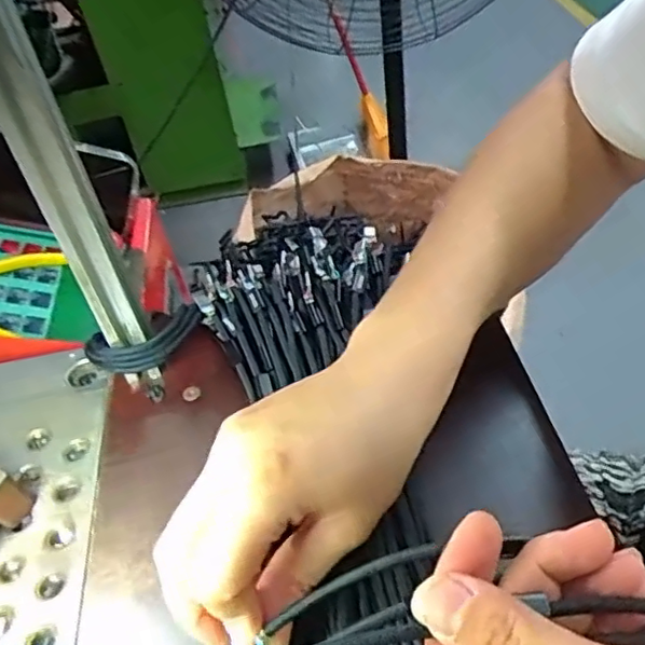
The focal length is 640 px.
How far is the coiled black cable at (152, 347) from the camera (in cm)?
37.1
